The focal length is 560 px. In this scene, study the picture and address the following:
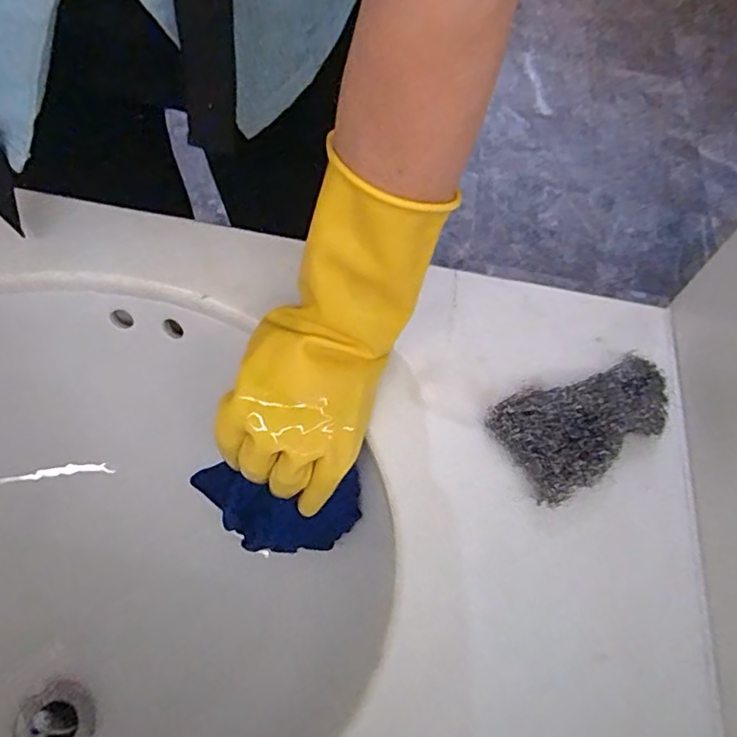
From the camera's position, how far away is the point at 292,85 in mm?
417

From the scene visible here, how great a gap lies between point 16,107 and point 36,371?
0.689 feet

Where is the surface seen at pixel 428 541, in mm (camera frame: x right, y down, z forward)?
(38, 110, 353)

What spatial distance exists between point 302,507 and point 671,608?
0.242 metres

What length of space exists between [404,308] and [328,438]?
0.095 meters

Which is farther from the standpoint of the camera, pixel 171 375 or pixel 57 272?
pixel 171 375

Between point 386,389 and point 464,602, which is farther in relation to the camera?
point 386,389

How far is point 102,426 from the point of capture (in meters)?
0.481

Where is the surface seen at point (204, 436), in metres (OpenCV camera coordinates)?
(-0.143, 0.060, 0.484)

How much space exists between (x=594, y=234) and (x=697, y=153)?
1.317 ft

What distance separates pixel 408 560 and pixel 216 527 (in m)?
0.212

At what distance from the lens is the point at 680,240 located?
125.4cm

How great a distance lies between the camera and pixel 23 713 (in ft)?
1.353

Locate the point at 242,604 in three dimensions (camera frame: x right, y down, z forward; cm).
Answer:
(-10.9, 20.3, 47.4)

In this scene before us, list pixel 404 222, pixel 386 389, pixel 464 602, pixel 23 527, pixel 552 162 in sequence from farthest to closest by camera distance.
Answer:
pixel 552 162, pixel 23 527, pixel 386 389, pixel 464 602, pixel 404 222

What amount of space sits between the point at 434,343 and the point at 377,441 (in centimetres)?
9.4

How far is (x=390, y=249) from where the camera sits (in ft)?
1.014

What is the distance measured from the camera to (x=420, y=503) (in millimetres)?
363

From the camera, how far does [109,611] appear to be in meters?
0.461

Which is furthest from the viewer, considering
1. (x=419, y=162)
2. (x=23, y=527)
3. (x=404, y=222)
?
(x=23, y=527)

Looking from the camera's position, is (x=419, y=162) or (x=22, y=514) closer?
(x=419, y=162)

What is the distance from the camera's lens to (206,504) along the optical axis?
1.606ft

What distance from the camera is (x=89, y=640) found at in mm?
449
